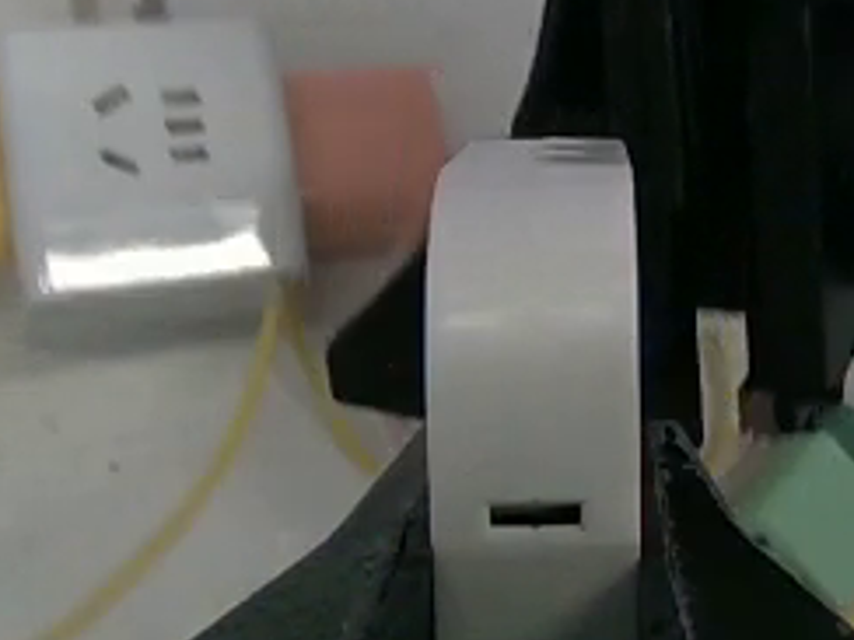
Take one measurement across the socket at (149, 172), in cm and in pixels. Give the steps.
Actual span ≈ 5.7 cm
Edge pixels: (9, 187), (291, 158)
Span in the image = sqrt((291 - 9)^2 + (187 - 158)^2) = 283 px
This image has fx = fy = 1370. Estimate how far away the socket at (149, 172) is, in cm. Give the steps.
Distance = focal length * actual span / span in the image = 1370 * 5.7 / 283 = 27.6 cm
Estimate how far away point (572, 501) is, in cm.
10.4
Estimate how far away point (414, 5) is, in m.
0.382
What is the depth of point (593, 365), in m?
0.103
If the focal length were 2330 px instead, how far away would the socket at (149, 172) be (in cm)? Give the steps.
Distance = focal length * actual span / span in the image = 2330 * 5.7 / 283 = 46.9 cm
